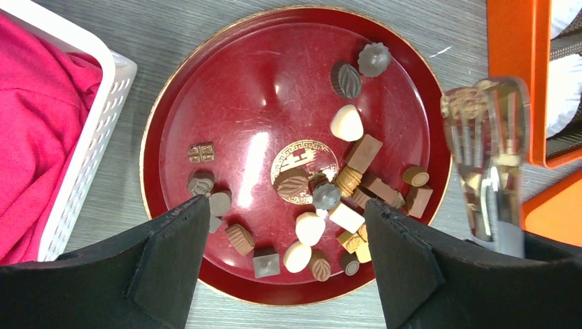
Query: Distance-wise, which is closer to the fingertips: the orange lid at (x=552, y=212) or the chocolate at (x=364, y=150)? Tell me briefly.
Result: That would be the chocolate.
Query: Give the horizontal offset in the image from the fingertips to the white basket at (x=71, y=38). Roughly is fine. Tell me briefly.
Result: My estimate is 0.12 meters left.
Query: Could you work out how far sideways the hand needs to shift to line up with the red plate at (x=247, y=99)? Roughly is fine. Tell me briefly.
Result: My estimate is 0.04 meters left.
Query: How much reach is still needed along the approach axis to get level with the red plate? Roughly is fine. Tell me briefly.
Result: About 0.14 meters, forward only.
